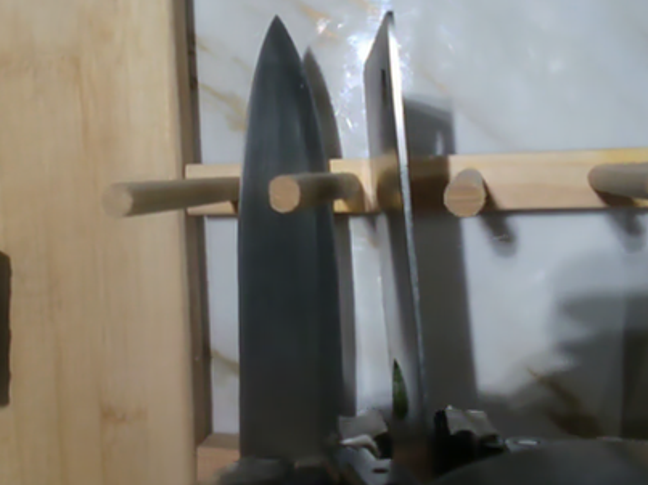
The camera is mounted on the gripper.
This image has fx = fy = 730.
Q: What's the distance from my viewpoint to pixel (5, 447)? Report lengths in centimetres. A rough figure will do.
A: 30 cm
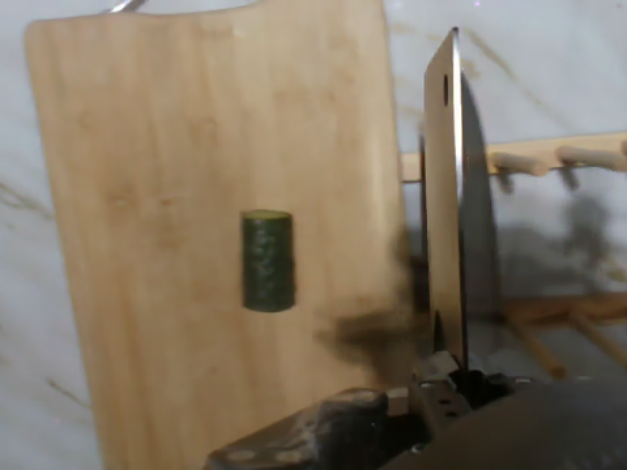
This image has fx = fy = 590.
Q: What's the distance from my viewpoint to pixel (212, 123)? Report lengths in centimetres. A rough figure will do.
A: 40 cm
